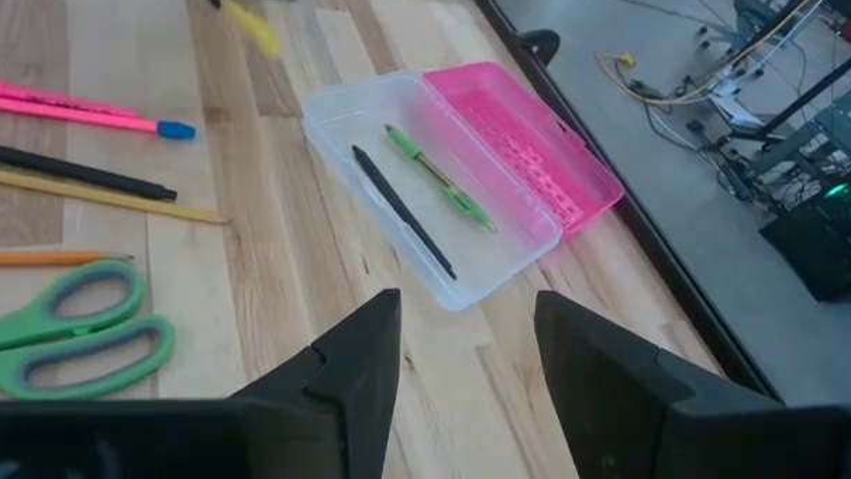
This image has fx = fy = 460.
### If the scissors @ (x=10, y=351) must end up exactly halfway across the photo, which way does it travel, right or left?
right

### Is the scissors lost if only the right half of the frame is kept?
yes

